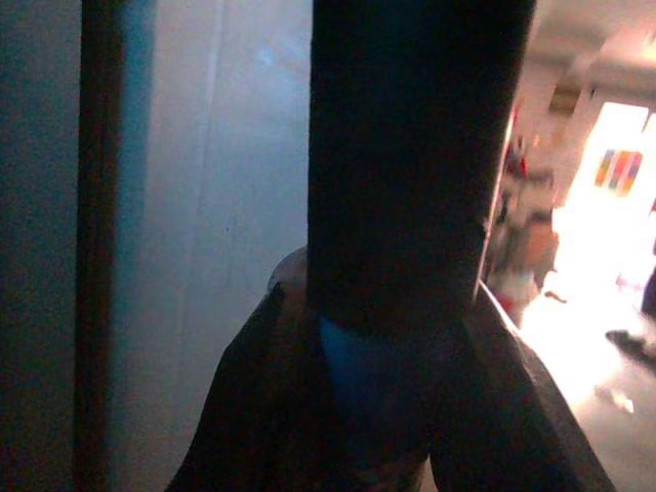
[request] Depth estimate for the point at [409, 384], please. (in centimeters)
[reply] Roughly 6.7 centimeters
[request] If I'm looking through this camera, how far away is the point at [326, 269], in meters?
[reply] Roughly 0.062 meters
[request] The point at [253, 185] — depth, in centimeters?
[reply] Roughly 46.7 centimeters
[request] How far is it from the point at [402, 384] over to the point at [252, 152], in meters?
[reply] Roughly 0.423 meters
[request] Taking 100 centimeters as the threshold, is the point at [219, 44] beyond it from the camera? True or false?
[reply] False
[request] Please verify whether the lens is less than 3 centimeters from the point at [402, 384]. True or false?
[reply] False
